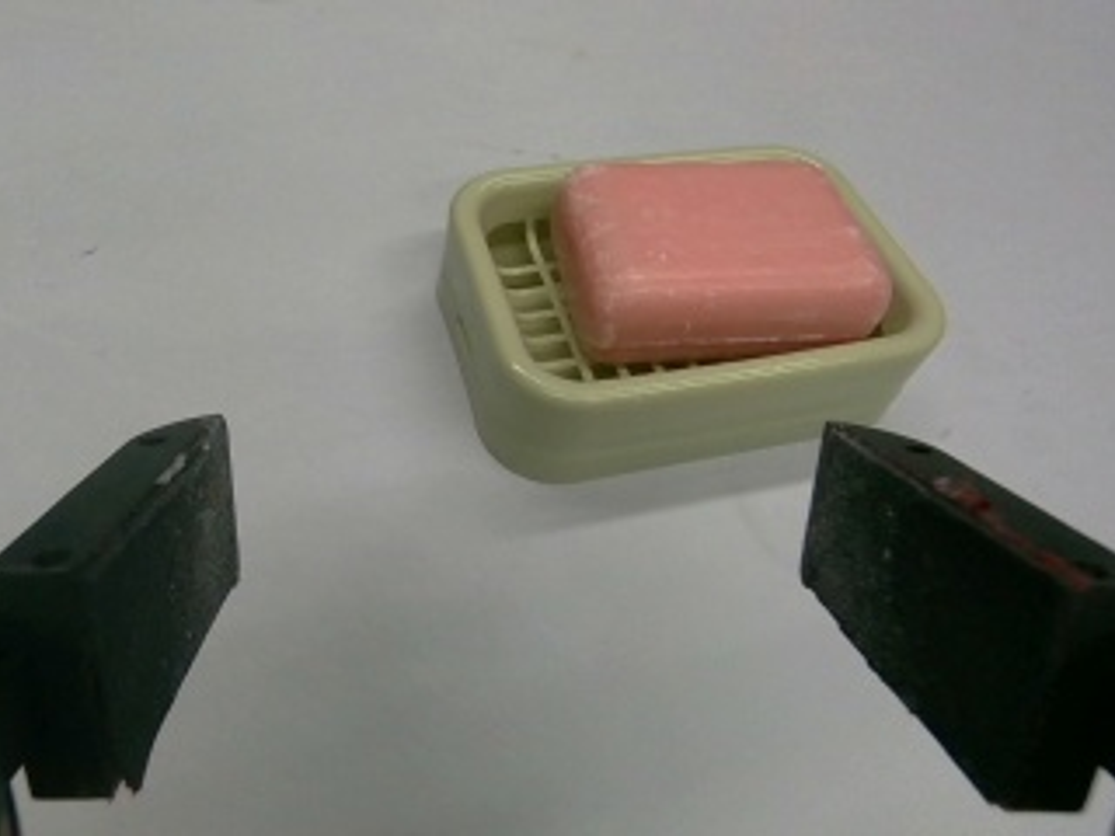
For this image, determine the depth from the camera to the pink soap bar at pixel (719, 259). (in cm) About 18.2 cm.
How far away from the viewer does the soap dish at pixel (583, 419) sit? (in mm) The soap dish at pixel (583, 419) sits about 177 mm away.
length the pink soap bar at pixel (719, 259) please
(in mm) 79 mm.
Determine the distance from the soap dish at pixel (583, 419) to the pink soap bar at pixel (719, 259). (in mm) They're about 52 mm apart.
